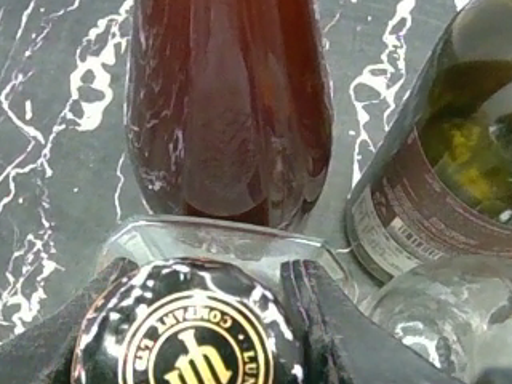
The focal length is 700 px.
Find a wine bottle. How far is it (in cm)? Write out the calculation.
Position in the image: (228, 82)
Endpoints: (134, 15), (313, 14)
Size in pixels = sqrt((313 - 134)**2 + (15 - 14)**2) = 179 px
Actual size ~ 3.9 cm
Depth = focal length * actual size / size in pixels = 700 * 3.9 / 179 = 15.3 cm
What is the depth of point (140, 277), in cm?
10.0
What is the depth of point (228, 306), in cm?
9.7
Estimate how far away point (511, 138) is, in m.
0.180
